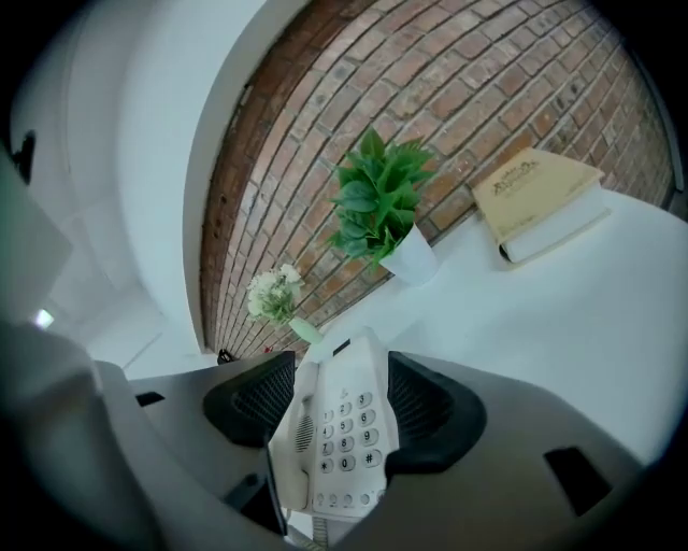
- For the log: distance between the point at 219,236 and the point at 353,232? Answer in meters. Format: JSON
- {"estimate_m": 0.644}
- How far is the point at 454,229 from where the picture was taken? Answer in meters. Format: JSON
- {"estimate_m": 0.331}
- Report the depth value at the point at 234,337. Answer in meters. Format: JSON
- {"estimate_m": 1.120}
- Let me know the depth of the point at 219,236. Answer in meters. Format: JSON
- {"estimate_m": 0.605}
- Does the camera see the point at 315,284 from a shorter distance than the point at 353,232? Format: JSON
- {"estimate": false}
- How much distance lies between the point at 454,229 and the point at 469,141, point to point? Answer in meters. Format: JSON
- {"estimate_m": 0.204}
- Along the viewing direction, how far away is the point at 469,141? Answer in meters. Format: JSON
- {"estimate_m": 0.237}
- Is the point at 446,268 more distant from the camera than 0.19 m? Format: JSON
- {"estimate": true}
